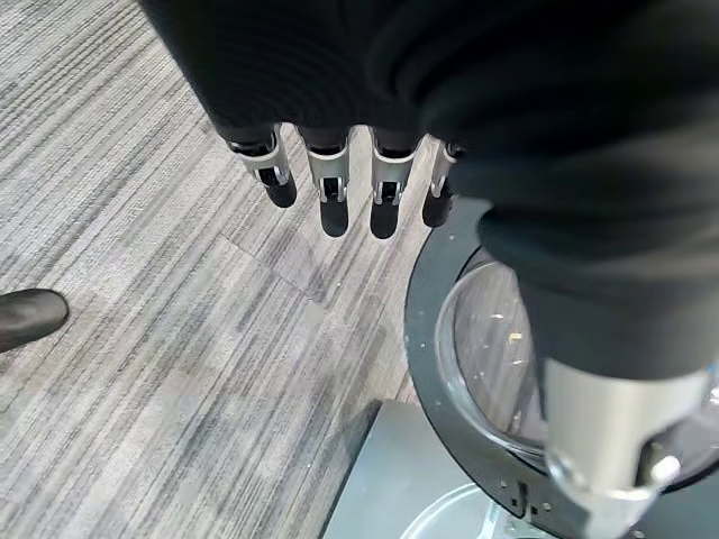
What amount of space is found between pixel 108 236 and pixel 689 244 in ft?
1.861

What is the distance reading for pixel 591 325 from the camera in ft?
0.198

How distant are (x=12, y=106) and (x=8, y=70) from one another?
0.044 metres

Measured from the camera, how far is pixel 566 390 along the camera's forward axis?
71 mm

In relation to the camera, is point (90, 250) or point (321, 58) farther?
point (90, 250)

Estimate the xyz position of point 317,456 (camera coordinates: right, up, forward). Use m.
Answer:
(-0.088, -0.297, 0.626)

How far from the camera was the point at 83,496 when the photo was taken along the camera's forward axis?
0.432 metres

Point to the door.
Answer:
(471, 371)

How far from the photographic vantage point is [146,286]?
485mm

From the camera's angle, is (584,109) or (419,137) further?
(419,137)

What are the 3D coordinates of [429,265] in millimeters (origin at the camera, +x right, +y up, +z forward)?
(86, 33, 478)

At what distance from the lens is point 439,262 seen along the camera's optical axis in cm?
45.9

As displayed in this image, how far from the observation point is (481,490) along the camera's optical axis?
468mm

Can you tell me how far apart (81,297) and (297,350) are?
1.009 feet

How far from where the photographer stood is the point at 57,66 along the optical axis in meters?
0.439

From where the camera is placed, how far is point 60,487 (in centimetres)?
41.9

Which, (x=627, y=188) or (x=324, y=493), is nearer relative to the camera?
(x=627, y=188)

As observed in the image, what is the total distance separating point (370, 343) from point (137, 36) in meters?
0.611
